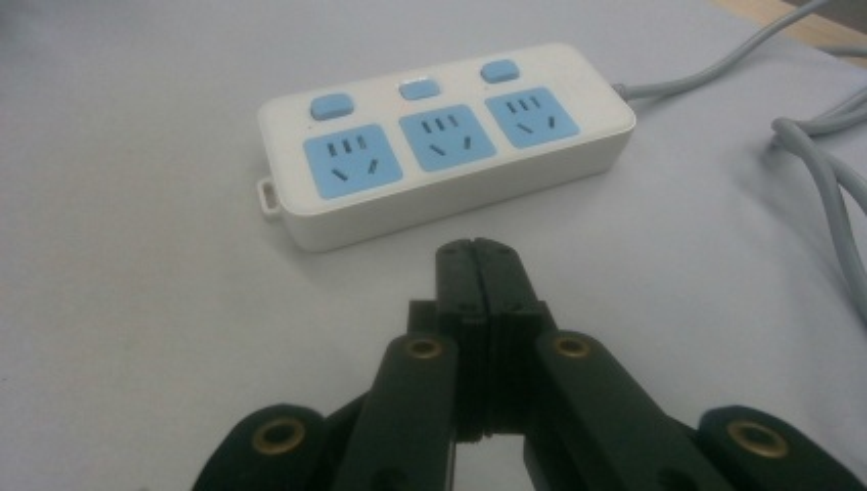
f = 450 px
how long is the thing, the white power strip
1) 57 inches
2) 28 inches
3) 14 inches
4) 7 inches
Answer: 4
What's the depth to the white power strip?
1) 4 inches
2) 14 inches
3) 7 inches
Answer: 3
